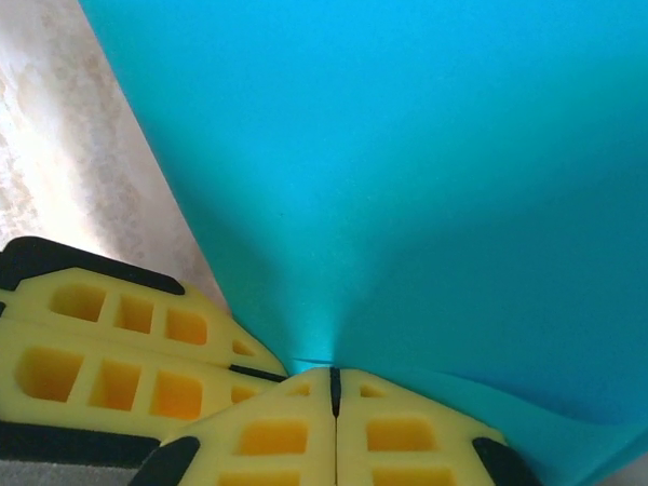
Q: For alignment with the paper at (422, 151), would you move the gripper left or right?
A: right
Q: Where along the depth axis is the paper at (422, 151), counting from the camera (inches)?
A: 2.4
Q: What is the vertical displacement of the paper at (422, 151) from the gripper axis in the gripper frame (inches)? Positive means down.
A: -2.2
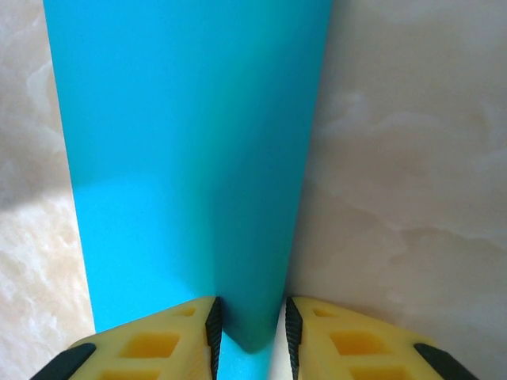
Q: For alignment with the paper at (182, 142), would you move the gripper left or right?
A: left
Q: Where along the depth axis is the paper at (182, 142), counting from the camera (inches)?
A: 3.4
Q: What is the vertical displacement of the paper at (182, 142) from the gripper axis in the gripper frame (inches)? Positive means down.
A: -1.9
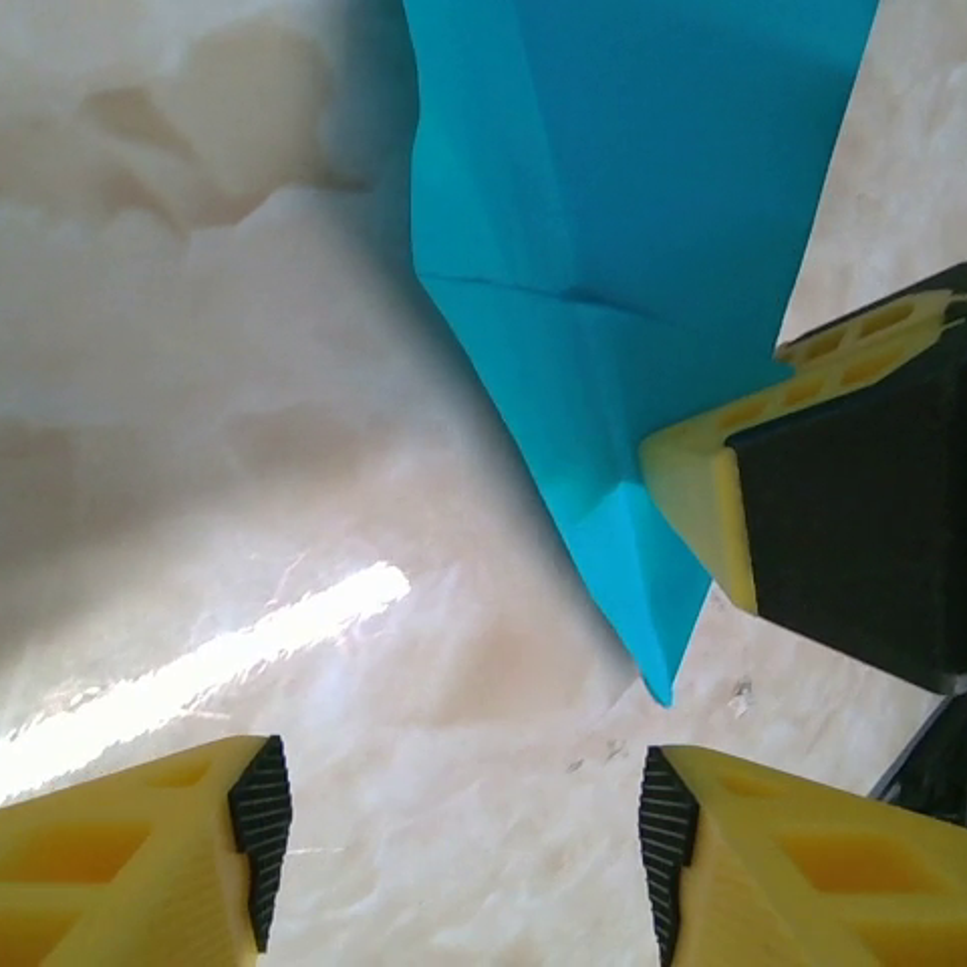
Q: For alignment with the paper at (635, 222), would you move the gripper left or right?
A: right
Q: Where along the depth axis is the paper at (635, 222), counting from the camera (inches)?
A: 5.7
Q: What is the vertical displacement of the paper at (635, 222) from the gripper axis in the gripper frame (inches)? Use signs: + is down.
A: -2.1
